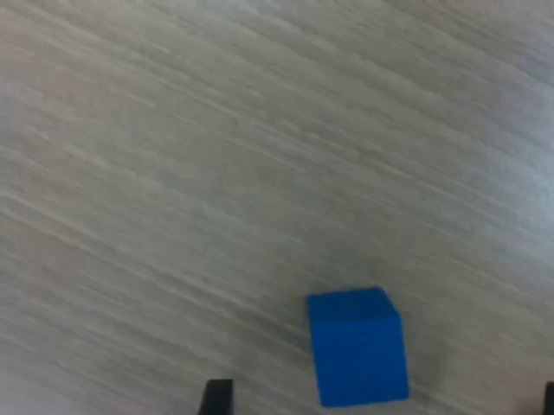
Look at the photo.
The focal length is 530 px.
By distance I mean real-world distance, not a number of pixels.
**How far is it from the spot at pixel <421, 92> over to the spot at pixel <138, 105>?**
About 8.5 centimeters, straight-line.

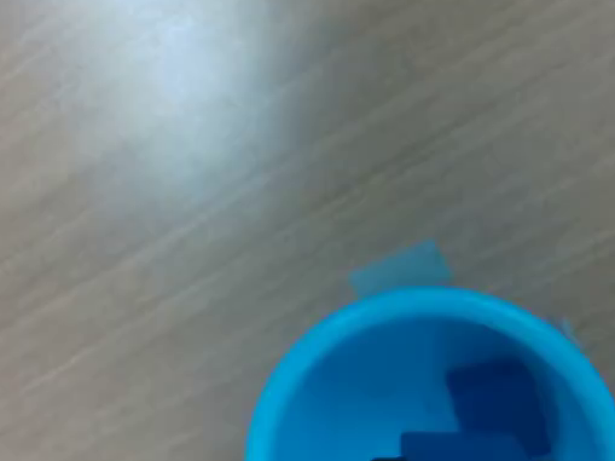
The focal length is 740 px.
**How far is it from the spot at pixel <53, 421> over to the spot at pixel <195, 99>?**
About 13.2 centimeters, straight-line.

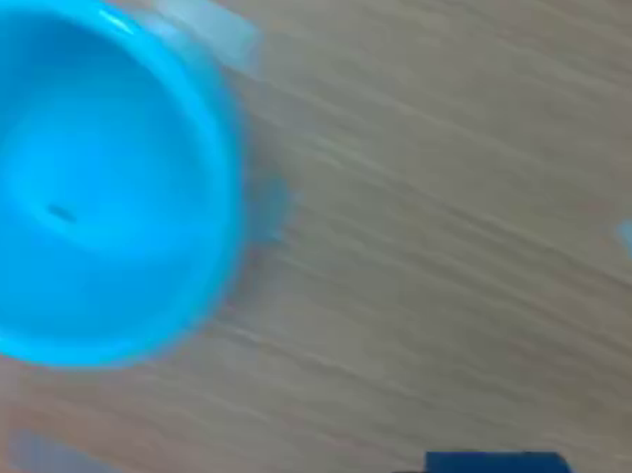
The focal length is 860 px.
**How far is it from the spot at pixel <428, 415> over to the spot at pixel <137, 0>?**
About 17.6 centimeters, straight-line.

